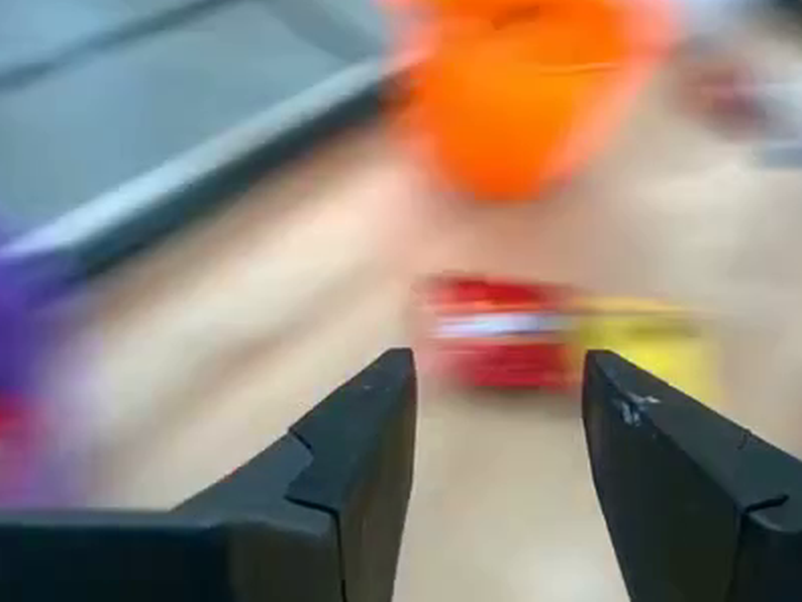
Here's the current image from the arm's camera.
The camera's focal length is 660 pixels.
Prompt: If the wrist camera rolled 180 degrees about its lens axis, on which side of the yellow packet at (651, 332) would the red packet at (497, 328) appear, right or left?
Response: right

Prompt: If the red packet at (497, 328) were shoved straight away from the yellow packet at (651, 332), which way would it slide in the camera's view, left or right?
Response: left

